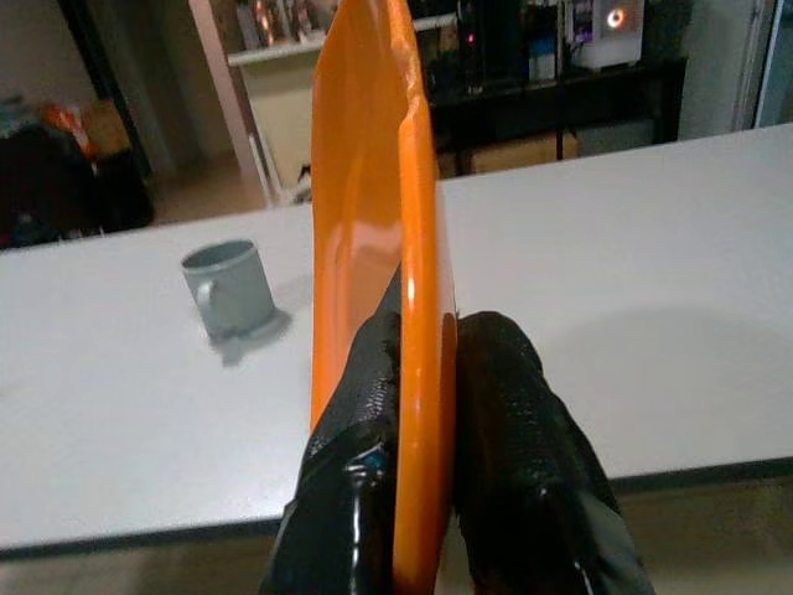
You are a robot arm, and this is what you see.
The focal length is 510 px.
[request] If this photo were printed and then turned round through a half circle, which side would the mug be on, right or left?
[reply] Right
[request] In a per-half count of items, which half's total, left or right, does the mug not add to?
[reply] Right
